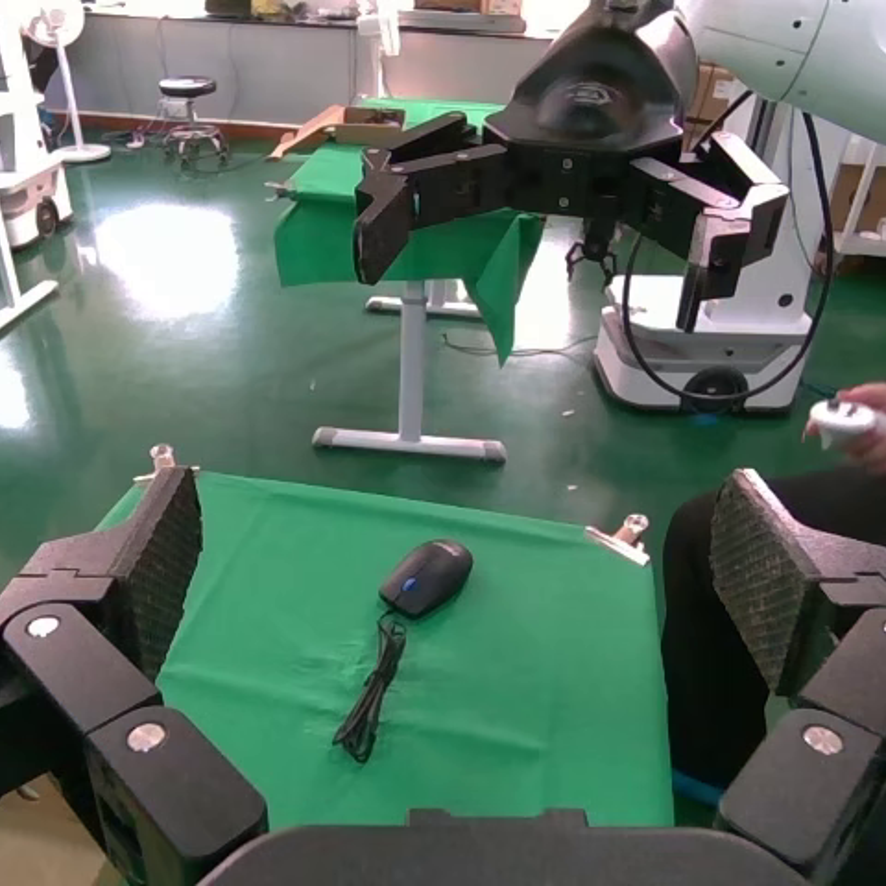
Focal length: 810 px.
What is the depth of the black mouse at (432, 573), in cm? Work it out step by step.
Physical size ≈ 8.7 cm
Edges: (397, 609), (461, 545)
Apparent size = √((461 - 397)² + (609 - 545)²) = 91 px
Distance from the camera = focal length · physical size / apparent size = 810 · 8.7 / 91 = 77.4 cm
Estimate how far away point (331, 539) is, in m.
0.831
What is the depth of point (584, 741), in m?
0.635
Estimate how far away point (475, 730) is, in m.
0.640
